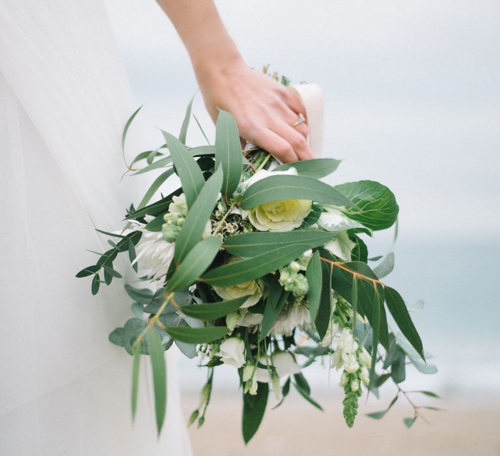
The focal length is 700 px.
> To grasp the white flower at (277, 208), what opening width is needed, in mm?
Around 83 mm
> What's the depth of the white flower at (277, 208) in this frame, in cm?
Around 79.9 cm
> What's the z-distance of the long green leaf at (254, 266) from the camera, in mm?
Around 704 mm
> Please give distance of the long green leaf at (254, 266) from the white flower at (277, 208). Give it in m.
Around 0.116 m
